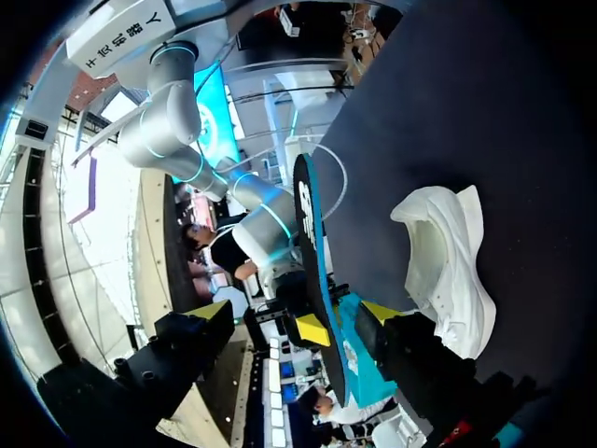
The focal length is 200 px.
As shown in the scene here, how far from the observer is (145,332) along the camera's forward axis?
369.8cm

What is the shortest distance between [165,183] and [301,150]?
5.377 meters

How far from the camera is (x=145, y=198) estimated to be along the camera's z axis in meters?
4.489

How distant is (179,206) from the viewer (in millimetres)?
5475

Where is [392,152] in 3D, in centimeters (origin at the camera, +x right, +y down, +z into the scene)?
(19.2, -15.3, 34.5)

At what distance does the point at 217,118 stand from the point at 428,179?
5.146 ft

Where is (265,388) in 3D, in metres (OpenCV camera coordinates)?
(-1.108, 5.640, 5.201)

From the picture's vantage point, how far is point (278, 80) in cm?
196.0

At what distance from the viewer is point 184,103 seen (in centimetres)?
26.9

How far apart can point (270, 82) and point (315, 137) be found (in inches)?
48.03

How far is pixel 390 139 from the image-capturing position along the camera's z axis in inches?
13.22

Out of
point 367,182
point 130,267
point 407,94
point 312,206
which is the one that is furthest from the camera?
point 130,267

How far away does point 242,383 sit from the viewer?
528.5cm

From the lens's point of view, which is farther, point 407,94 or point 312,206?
point 407,94

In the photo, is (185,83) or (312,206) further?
(185,83)

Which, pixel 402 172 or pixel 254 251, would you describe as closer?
pixel 402 172

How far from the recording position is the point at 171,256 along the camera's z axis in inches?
198.66

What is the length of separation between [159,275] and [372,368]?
5.756 m

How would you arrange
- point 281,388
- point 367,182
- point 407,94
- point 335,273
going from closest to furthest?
point 407,94
point 367,182
point 335,273
point 281,388

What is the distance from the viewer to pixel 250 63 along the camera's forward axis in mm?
1175

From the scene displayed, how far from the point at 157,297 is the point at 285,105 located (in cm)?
557.8

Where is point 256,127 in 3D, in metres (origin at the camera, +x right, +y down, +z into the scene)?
(-0.894, -2.217, 3.865)

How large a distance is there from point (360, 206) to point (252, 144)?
16.442 feet
